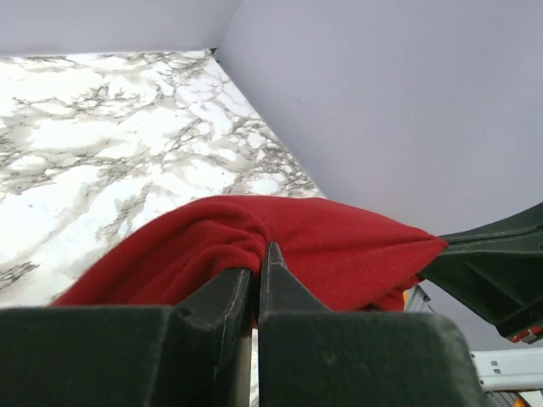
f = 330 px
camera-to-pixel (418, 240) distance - 8.2 inches
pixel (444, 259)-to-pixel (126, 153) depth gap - 12.8 inches
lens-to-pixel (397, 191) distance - 29.1 inches
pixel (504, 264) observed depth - 8.4 inches
